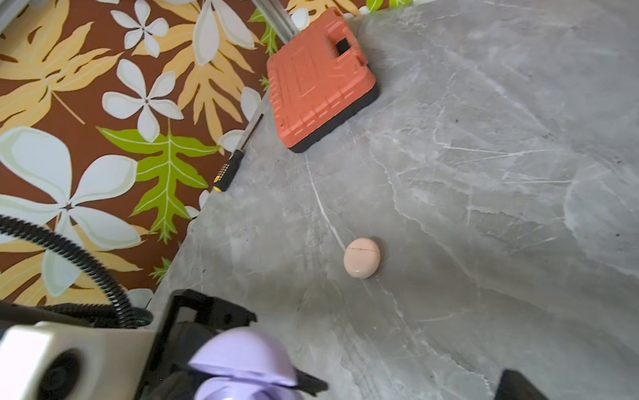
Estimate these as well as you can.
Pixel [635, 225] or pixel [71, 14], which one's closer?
pixel [635, 225]
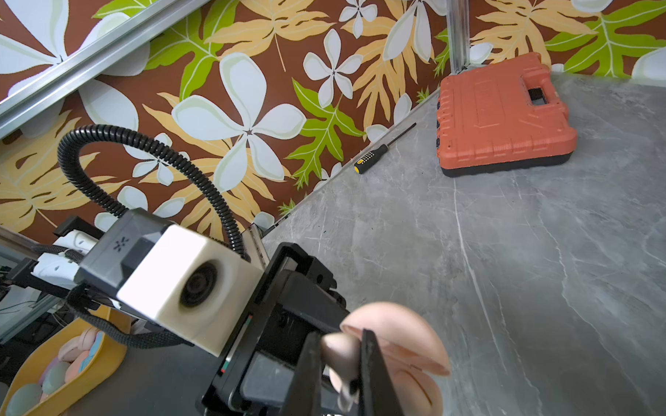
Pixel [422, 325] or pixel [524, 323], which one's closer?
pixel [422, 325]
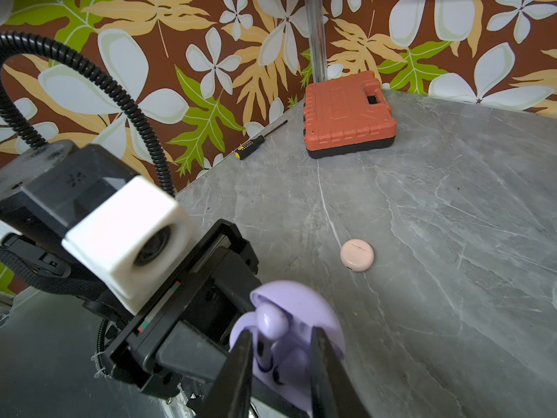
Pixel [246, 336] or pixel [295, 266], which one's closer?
pixel [246, 336]
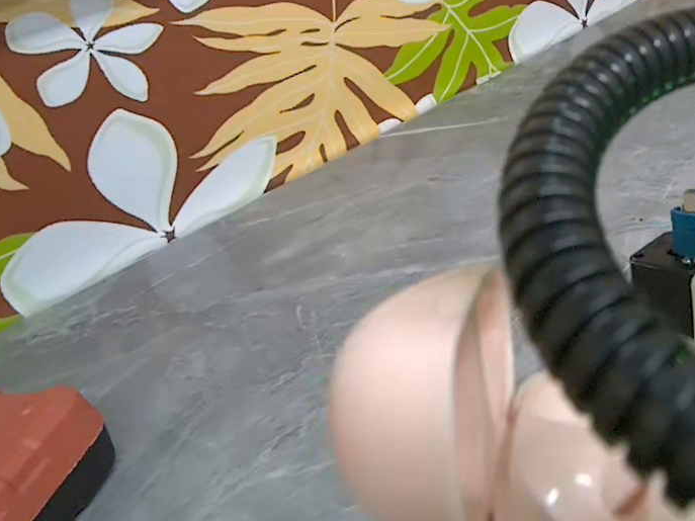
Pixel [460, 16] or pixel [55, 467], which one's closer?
pixel [55, 467]
